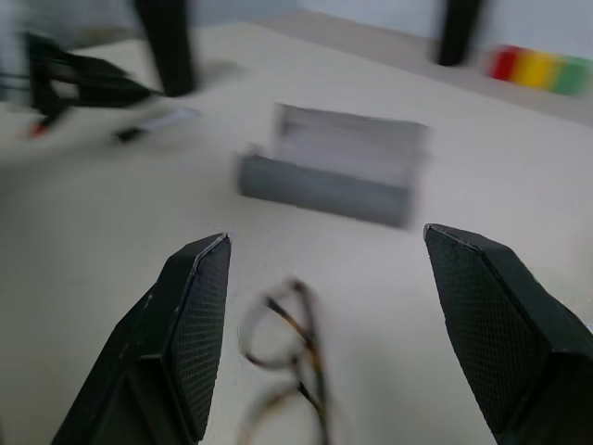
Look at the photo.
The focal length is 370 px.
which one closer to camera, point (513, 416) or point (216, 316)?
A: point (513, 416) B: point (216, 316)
A
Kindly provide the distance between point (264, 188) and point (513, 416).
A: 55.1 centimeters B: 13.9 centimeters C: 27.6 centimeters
C
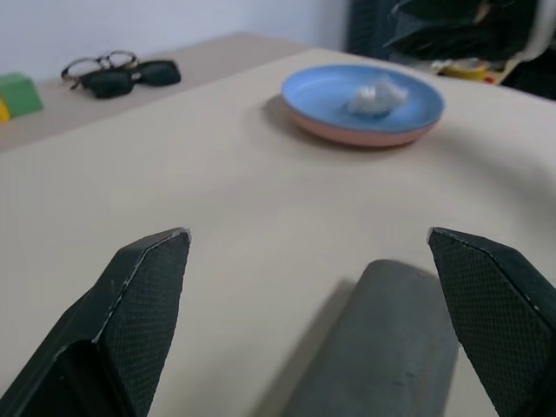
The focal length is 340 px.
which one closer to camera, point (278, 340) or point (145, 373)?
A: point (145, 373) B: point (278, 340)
A
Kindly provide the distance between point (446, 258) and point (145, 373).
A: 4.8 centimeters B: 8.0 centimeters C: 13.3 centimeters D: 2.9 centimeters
B
